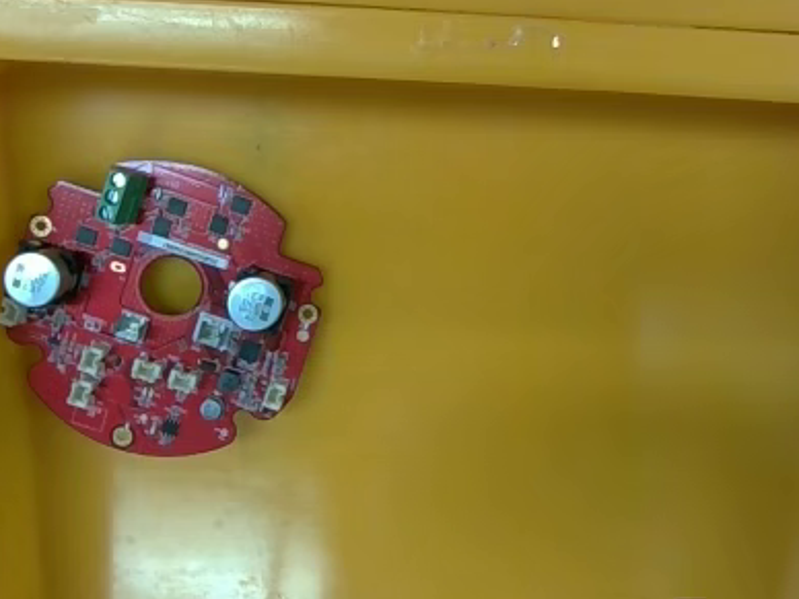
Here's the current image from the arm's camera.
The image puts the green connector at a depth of 24 cm.
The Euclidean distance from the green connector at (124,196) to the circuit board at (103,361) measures 5 cm.
